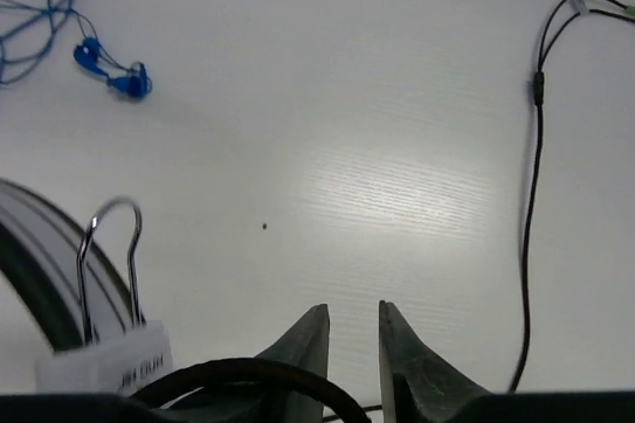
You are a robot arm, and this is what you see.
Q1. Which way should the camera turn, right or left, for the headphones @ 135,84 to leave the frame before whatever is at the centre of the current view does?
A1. right

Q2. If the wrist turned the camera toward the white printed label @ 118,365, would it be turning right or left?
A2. left

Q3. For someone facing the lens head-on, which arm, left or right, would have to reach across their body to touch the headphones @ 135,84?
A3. left

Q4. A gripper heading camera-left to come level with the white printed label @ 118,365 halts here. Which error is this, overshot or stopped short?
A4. stopped short

